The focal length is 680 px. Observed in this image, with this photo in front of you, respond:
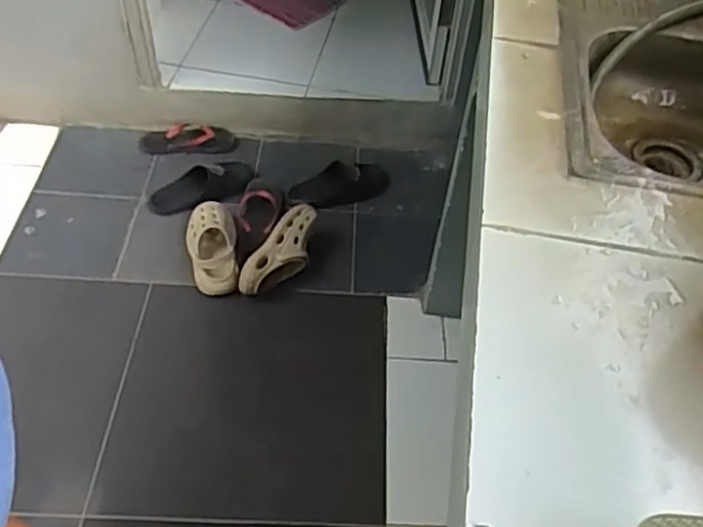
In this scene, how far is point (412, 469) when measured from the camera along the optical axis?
57.55 inches

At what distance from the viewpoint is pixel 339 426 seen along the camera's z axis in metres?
1.576

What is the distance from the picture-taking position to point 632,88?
3.657ft

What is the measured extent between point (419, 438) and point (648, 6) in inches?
38.44

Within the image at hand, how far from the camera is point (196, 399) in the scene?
5.473 ft

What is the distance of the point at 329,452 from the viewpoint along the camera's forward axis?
1.552 m

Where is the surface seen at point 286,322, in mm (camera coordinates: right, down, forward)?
(-160, 147, 1699)

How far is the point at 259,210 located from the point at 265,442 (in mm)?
664

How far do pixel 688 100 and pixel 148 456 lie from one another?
1361 mm

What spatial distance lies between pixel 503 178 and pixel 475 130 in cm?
45.0

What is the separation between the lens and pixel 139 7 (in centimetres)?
196.6

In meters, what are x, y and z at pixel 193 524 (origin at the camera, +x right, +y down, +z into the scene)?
(-0.314, 0.522, 1.374)

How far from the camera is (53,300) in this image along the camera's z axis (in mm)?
1747

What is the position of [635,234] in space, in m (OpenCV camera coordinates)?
(0.327, -0.033, 0.771)

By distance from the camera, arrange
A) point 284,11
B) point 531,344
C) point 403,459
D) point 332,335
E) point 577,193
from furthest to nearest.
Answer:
point 284,11
point 332,335
point 403,459
point 577,193
point 531,344

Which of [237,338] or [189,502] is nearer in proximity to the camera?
[189,502]

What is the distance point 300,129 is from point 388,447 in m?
1.078

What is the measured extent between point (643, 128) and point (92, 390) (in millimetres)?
1376

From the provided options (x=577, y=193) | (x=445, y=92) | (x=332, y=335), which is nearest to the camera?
(x=577, y=193)

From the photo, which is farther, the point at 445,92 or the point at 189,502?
the point at 445,92

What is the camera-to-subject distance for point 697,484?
1.903 ft

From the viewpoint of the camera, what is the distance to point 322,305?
172.7 cm

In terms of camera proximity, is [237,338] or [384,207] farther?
[384,207]
